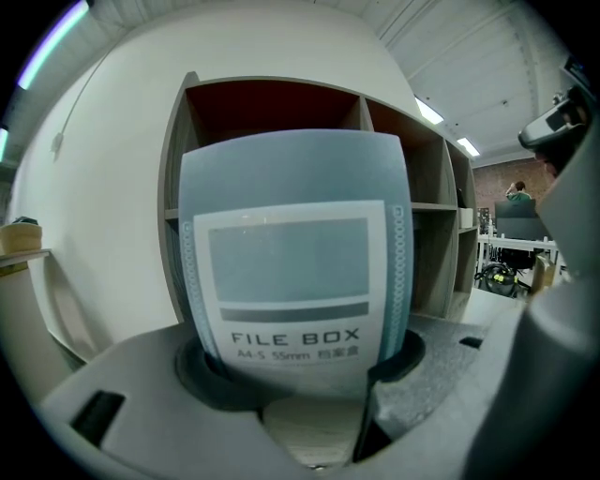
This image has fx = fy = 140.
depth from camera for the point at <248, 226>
Its depth is about 1.6 inches.
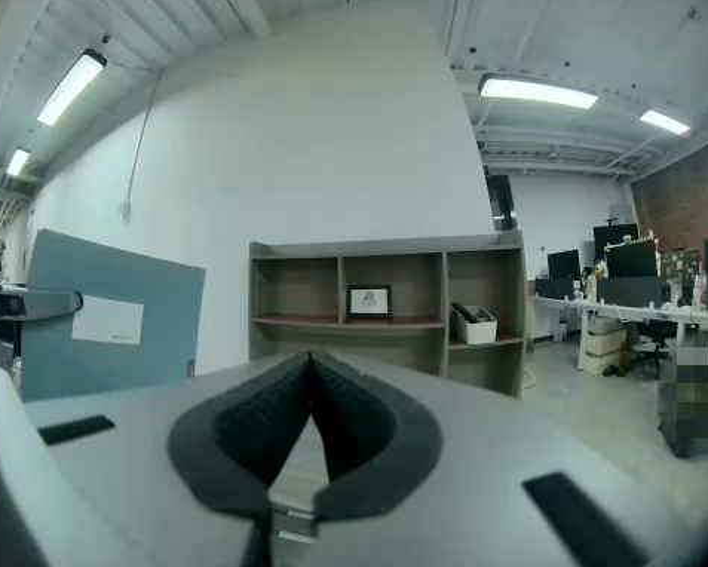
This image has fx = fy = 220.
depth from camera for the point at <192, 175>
Its depth is about 33.5 inches.
